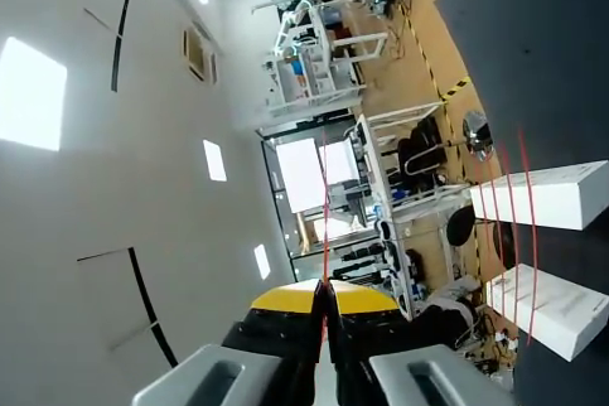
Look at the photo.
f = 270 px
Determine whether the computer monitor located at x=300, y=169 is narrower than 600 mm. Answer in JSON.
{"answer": true}
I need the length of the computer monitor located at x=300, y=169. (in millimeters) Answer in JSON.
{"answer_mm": 609}
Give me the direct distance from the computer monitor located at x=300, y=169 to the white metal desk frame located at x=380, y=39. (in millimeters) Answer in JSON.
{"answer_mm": 1865}
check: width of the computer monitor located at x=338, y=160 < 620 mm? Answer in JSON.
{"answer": true}
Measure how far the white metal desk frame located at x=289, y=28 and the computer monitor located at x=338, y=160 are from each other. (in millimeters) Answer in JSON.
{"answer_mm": 1511}
